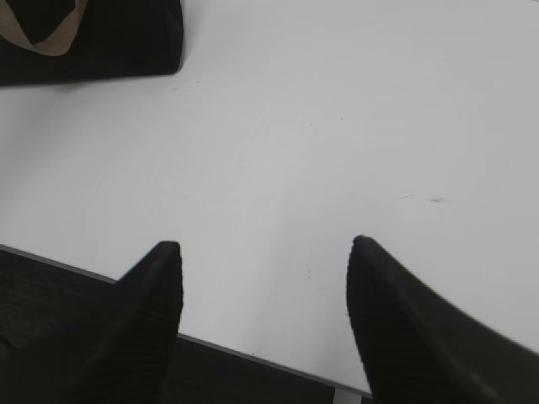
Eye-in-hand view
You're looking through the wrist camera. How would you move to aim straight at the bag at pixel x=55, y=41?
left by 0.198 m and up by 0.034 m
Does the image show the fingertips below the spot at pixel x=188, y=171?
yes
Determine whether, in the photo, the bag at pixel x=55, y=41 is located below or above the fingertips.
above
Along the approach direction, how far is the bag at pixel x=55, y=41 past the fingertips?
~0.329 m
